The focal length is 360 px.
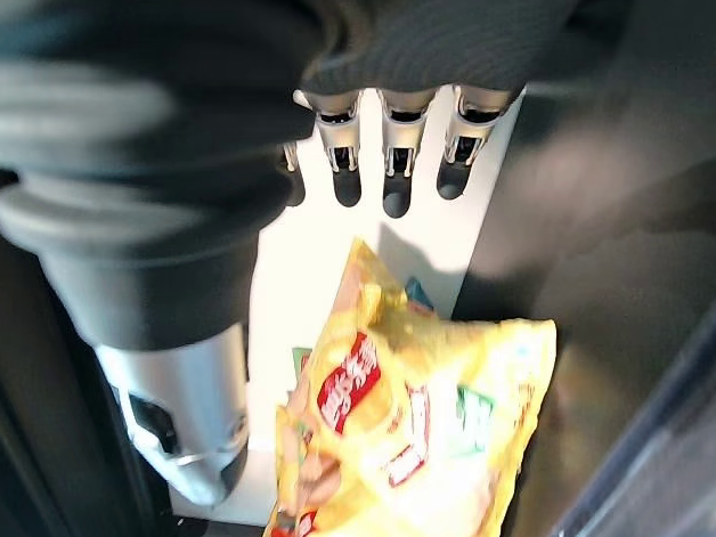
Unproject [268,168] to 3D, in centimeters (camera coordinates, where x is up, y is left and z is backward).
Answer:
(1.7, 1.5, -6.3)

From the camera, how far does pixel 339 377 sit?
26.2 cm

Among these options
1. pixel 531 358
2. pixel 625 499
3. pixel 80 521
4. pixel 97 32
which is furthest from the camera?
pixel 80 521

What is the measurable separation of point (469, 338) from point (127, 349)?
19.8 centimetres

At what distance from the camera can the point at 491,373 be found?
21.3cm

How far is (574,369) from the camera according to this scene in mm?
180

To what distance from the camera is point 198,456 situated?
0.248 ft

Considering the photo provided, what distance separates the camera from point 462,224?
33.6cm

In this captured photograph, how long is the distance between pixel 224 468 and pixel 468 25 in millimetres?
110

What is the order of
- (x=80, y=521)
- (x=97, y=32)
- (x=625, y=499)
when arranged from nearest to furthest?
1. (x=97, y=32)
2. (x=625, y=499)
3. (x=80, y=521)

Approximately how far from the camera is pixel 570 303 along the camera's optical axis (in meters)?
0.191

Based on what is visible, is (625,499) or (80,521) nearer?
(625,499)

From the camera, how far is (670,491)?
0.132 metres

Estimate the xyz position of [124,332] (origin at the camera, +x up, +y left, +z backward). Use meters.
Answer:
(-0.011, 0.040, -0.060)

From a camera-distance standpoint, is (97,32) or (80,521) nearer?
(97,32)

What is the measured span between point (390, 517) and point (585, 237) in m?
0.201

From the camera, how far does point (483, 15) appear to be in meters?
0.077

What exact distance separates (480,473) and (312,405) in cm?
12.3

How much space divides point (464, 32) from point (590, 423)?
16.7cm

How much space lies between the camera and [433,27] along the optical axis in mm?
78

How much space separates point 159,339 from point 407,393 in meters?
0.193

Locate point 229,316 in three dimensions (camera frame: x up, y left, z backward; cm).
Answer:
(-0.9, 2.5, -6.8)
